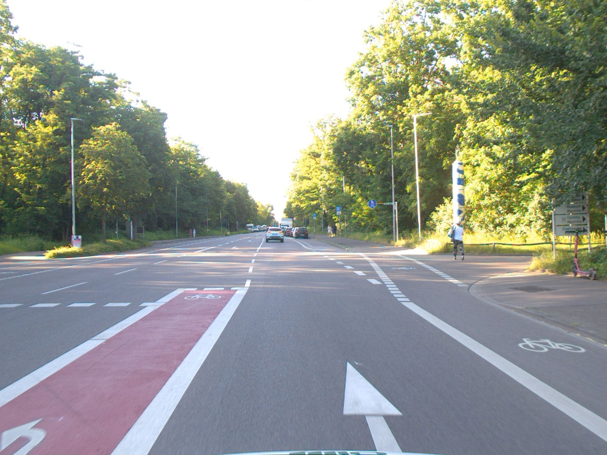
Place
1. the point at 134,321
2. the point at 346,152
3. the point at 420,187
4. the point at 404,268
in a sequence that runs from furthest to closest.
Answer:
1. the point at 346,152
2. the point at 420,187
3. the point at 404,268
4. the point at 134,321

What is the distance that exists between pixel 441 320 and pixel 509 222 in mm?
27153

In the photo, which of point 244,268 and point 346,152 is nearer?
point 244,268

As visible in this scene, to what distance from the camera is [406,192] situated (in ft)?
159

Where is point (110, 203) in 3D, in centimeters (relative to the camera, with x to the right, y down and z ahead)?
(-1654, -201, 5264)

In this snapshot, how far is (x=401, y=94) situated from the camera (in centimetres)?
5017

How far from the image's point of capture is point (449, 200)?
146 feet

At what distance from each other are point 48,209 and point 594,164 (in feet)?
158

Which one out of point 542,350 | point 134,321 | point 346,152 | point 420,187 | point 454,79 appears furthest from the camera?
point 346,152

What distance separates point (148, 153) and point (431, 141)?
78.9 feet

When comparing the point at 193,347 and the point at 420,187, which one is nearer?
the point at 193,347

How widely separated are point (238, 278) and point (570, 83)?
391 inches

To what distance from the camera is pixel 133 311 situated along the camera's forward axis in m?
10.9

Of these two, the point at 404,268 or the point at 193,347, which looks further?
the point at 404,268

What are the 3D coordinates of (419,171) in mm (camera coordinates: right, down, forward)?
(8308, -3798, 43710)

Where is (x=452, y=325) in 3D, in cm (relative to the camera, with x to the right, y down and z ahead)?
(231, 145, 950)

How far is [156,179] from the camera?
170 feet

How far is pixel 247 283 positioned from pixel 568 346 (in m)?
9.65

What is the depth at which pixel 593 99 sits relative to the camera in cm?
1360

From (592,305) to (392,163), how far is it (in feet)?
118

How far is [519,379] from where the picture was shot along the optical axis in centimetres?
624

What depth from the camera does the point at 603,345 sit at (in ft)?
26.0

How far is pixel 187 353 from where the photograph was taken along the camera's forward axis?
24.3ft
